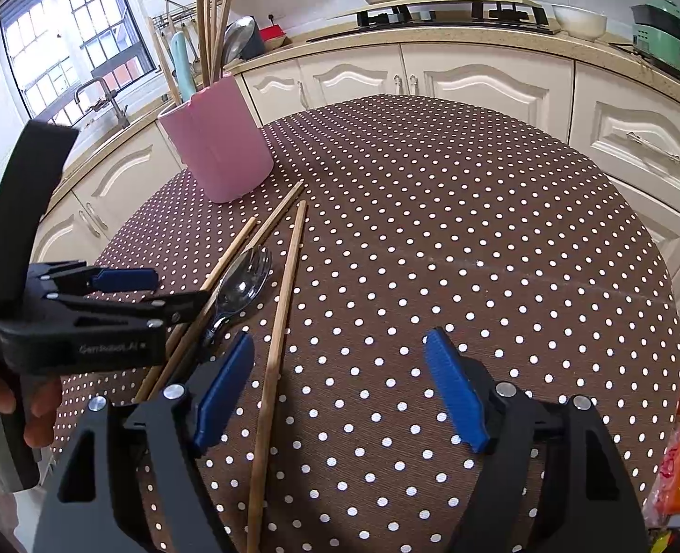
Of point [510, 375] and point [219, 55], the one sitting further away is point [219, 55].
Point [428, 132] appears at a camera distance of 9.7 inches.
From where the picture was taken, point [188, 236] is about 9.5 inches away.
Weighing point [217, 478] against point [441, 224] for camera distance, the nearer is point [217, 478].
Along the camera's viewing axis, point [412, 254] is 6.3 inches out.
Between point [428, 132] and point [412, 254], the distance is 6.3 inches.
